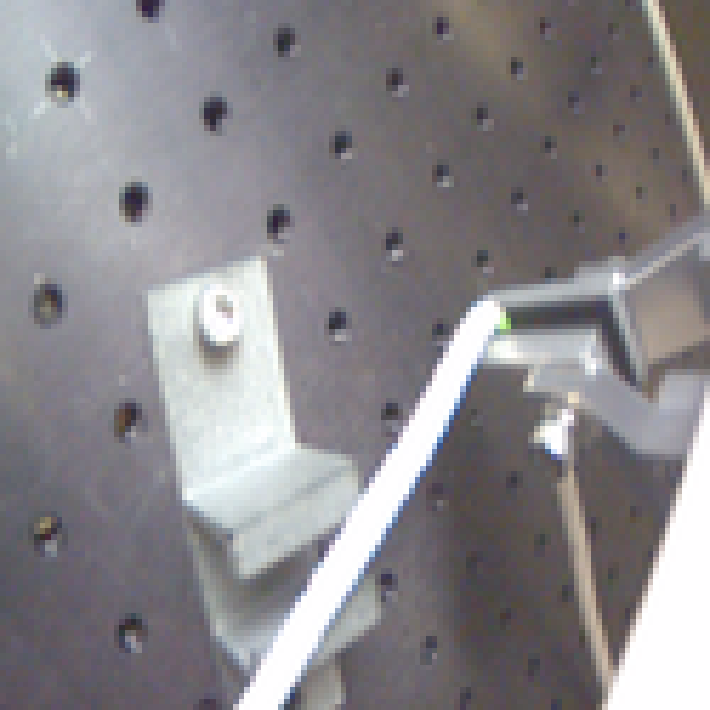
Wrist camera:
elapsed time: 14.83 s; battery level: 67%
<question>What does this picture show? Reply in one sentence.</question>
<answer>A dark board full of small holes has a bent grey metal bracket bolted to it, with a white cable running in front towards a grey and black gripper-like device at the right.</answer>
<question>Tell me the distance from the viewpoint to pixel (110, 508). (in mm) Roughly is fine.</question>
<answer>118</answer>
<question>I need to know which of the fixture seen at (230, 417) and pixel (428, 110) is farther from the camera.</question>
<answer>pixel (428, 110)</answer>
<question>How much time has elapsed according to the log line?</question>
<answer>14.83 s</answer>
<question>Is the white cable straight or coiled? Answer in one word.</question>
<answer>Straight</answer>
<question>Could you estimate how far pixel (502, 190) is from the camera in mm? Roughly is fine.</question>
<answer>188</answer>
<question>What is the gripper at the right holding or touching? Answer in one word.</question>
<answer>Cable</answer>
